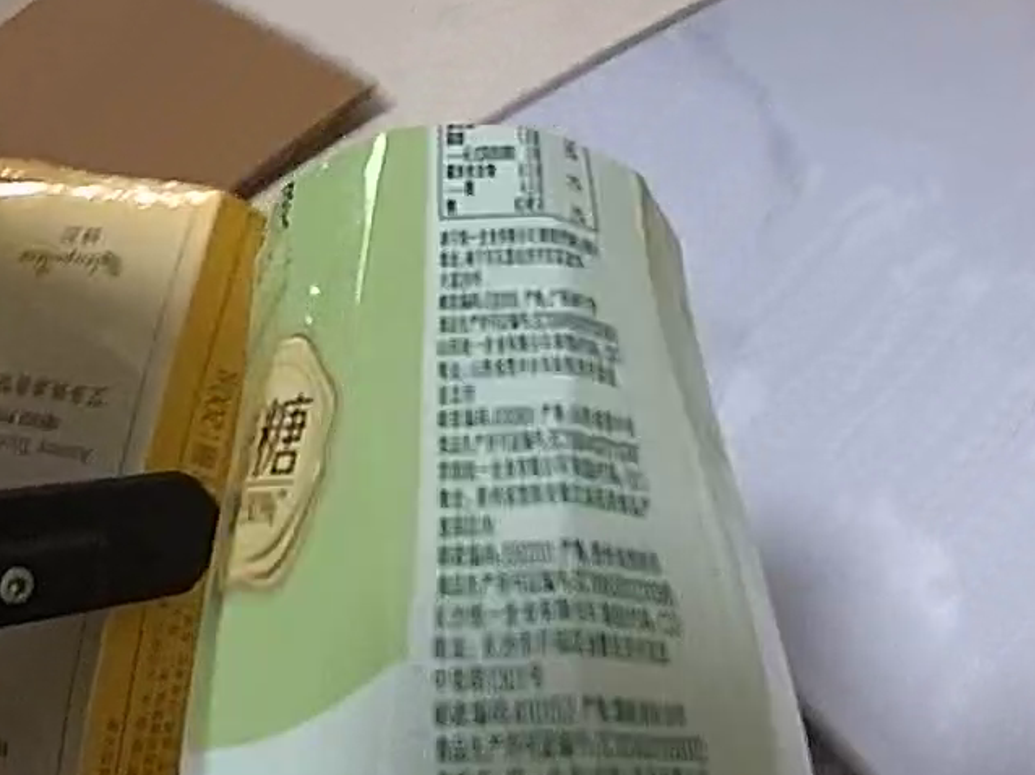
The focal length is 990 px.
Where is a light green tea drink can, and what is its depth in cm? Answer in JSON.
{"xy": [484, 659], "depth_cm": 8.1}
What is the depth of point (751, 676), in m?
0.089
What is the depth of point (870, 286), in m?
0.255
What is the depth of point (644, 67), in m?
0.341
